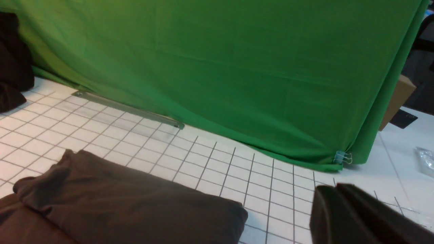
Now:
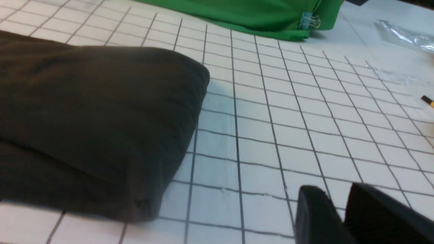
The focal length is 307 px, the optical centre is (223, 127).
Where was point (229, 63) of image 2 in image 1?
[267, 194]
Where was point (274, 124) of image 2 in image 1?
out of view
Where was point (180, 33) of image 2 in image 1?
[232, 162]
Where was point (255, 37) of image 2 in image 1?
[293, 167]
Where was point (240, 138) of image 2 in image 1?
out of view
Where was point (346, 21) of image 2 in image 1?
[384, 148]
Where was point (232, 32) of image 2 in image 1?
[274, 161]
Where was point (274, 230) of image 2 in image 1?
out of view
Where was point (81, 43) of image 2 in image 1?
[160, 173]
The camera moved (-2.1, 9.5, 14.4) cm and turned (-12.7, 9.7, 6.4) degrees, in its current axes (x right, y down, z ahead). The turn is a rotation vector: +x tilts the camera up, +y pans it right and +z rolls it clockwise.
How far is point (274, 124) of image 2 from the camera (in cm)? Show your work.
In image 1: out of view, so can't triangulate
Depth ≈ 39.9 cm
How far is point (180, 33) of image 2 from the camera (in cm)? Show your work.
In image 1: (232, 162)
Lens distortion: small
Without the rotation = (232, 162) rotated by (12.7, -9.7, -6.4) degrees = (180, 95)
Parallax in y = 95 - 33 = 62 px
Pixels from centre = 95 - 127 = -32 px
Depth = (focal length · move down - pixels from centre · move ahead) / parallax = (307 · 9.5 - (-32) · 14.4) / 62 = (2916.5 - (-460.8)) / 62 = 3377.3 / 62 = 54.5 cm
